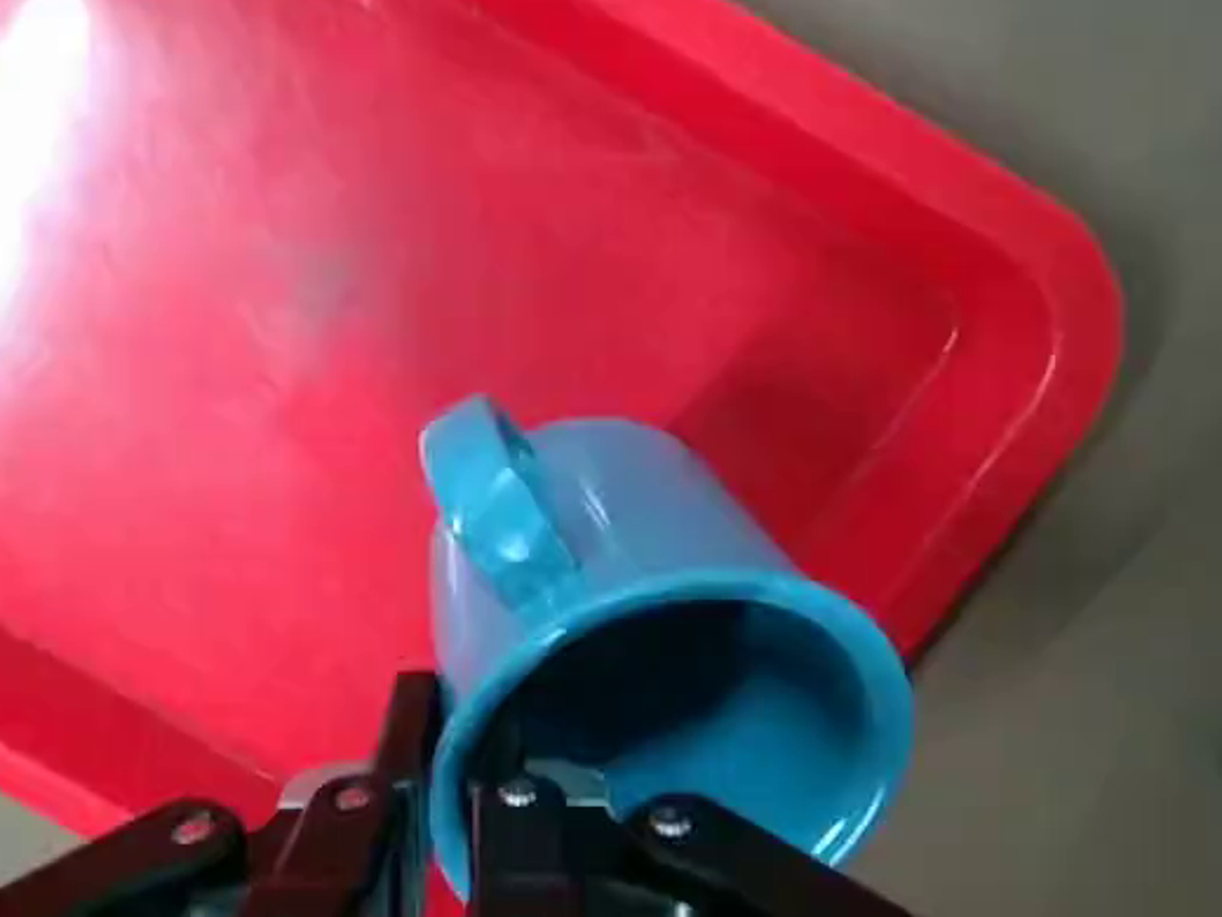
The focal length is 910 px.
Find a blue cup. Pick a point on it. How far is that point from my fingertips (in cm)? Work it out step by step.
Where the fingertips would meet: at (463, 715), depth ≈ 15.6 cm
Blue cup: at (616, 610), depth ≈ 12.5 cm
Ahead = object depth - fingertip depth = 12.5 - 15.6 = -3.1 cm
Right of the fingertips ≈ 2.3 cm
Down from the fingertips ≈ -2.5 cm
Straight-line distance = sqrt(ahead^2 + right^2 + down^2) = sqrt((-3.1)^2 + 2.3^2 + (-2.5)^2) = 4.6 cm
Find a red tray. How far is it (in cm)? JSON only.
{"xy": [215, 163], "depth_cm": 23.0}
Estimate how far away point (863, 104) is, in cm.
18.5
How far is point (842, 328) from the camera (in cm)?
22.4
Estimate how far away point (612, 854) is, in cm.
10.4
